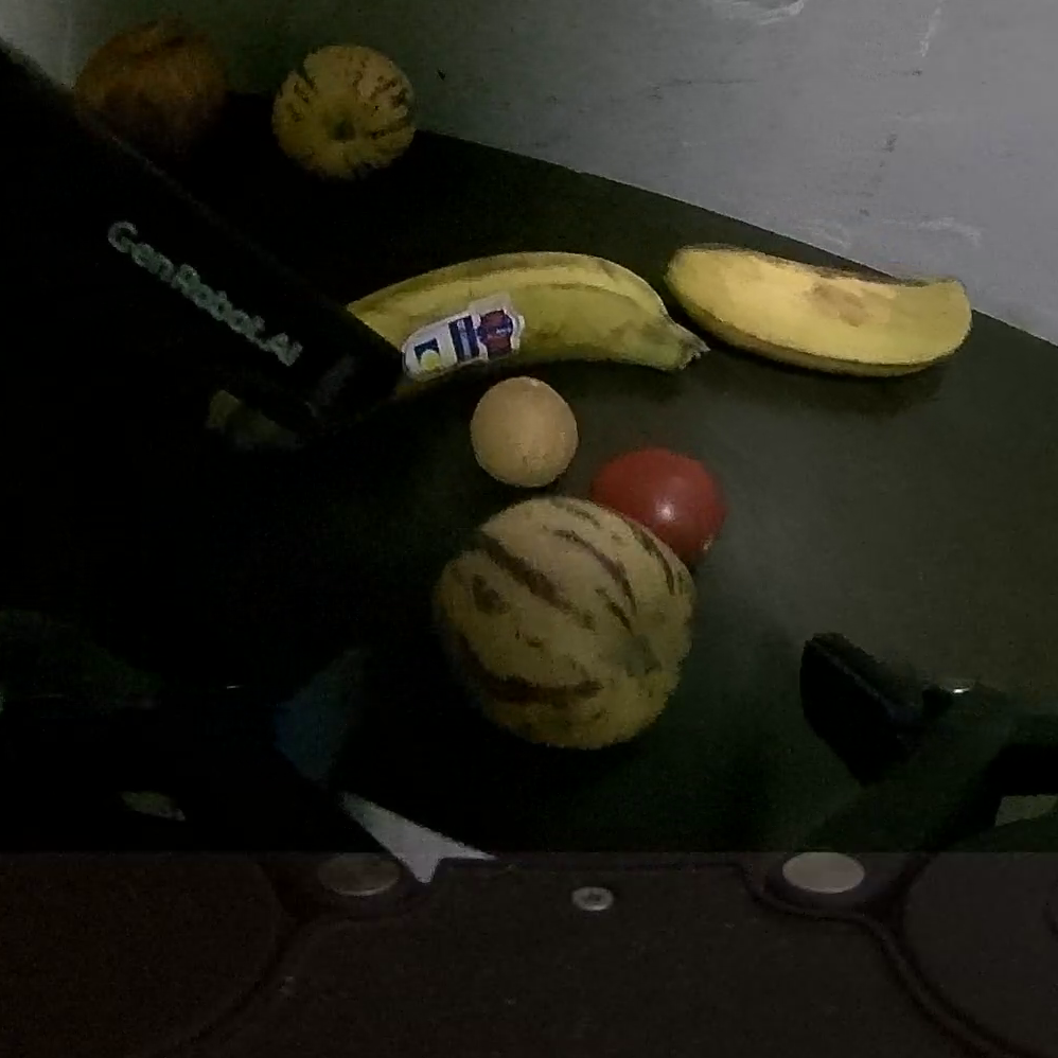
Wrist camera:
The breadth of the round yellow striped melon at column 562, row 612 is about 50mm.
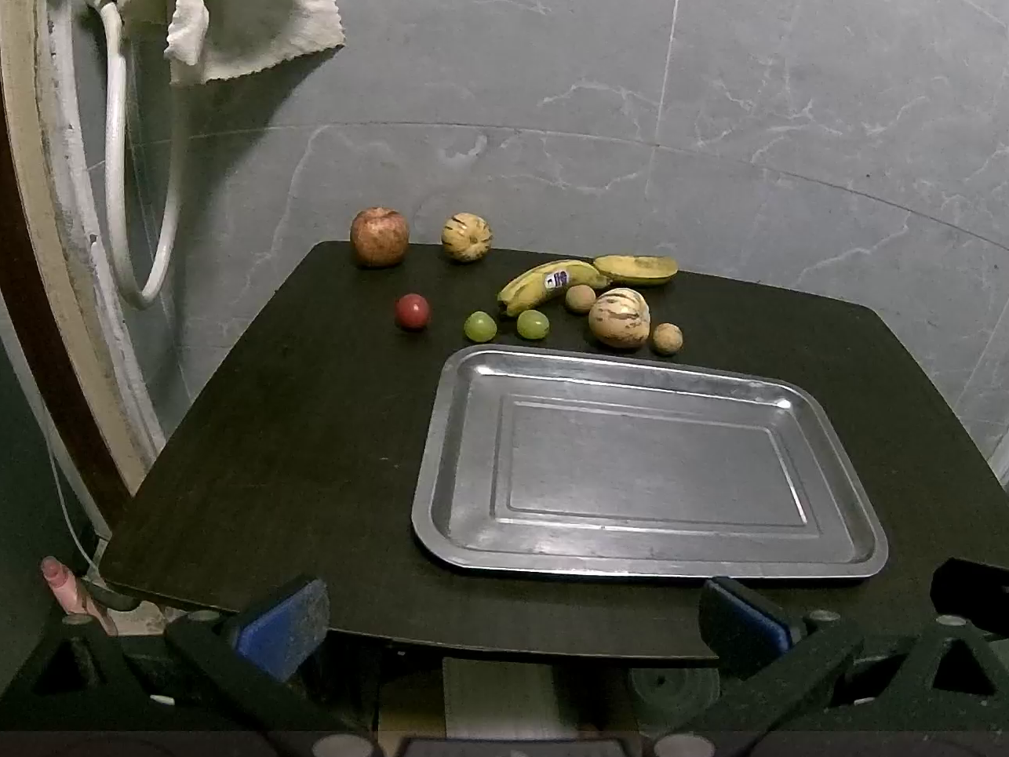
The breadth of the round tan fruit at column 618, row 315 is about 50mm.
